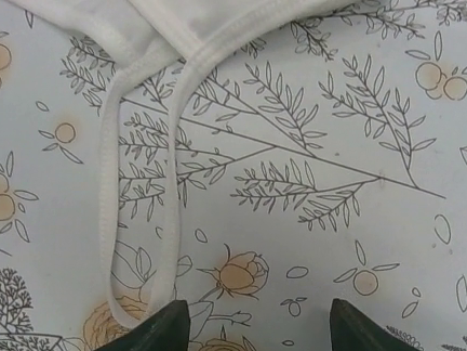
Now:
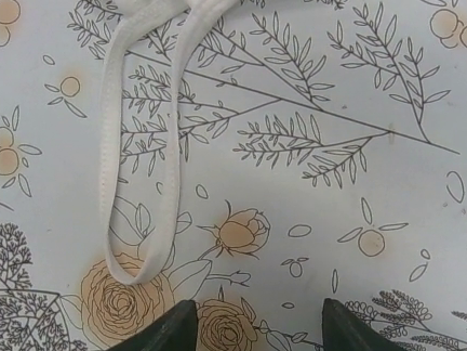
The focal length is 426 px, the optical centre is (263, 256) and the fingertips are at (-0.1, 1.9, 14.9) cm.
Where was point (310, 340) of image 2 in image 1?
out of view
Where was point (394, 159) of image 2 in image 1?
[385, 204]
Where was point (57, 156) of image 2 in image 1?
[54, 202]
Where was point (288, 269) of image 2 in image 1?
[287, 308]
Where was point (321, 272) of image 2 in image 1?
[319, 311]
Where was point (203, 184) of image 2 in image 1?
[202, 229]
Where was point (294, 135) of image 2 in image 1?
[289, 181]
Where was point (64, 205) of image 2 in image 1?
[63, 250]
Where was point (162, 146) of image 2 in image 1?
[160, 192]
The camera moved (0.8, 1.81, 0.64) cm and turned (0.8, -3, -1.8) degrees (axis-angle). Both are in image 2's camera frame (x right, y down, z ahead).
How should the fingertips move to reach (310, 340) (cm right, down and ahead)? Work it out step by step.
In image 1: out of view, so can't triangulate
Estimated depth ≈ 15.6 cm
Right of the camera = (x − centre x) × depth ÷ focal length = (310 − 263) × 15.6 ÷ 426 = 1.7 cm
Down from the camera = (y − centre y) × depth ÷ focal length = (340 − 256) × 15.6 ÷ 426 = 3.1 cm
Offset = (right, down, depth) − fingertips = (1.7, 3.1, 15.6) − (-0.1, 1.9, 14.9) = (1.8, 1.2, 0.7) cm
Is that point where the fingertips would close? maybe
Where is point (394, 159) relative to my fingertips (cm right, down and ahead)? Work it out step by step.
In image 1: (385, 204)
Lens distortion: small
With the camera's turn undone = (385, 204) rotated by (-0.8, 3, 1.8) degrees = (411, 213)
Disparity in y = 213 − 159 = 54 px
Pixels from centre = 213 − 256 = -43 px
Depth = (focal length × move down − pixels from centre × move ahead) ÷ disparity = (426 × 1.81 − (-43) × 0.64) ÷ 54 = (771.06 − (-27.52)) ÷ 54 = 798.58 ÷ 54 = 14.8 cm
Right of the camera = (x − centre x) × depth ÷ focal length = (394 − 263) × 14.8 ÷ 426 = 4.6 cm
Down from the camera = (y − centre y) × depth ÷ focal length = (159 − 256) × 14.8 ÷ 426 = -3.4 cm
Offset = (right, down, depth) − fingertips = (4.6, -3.4, 14.8) − (-0.1, 1.9, 14.9) = (4.7, -5.3, -0.1) cm
Is that point where the fingertips would close? no
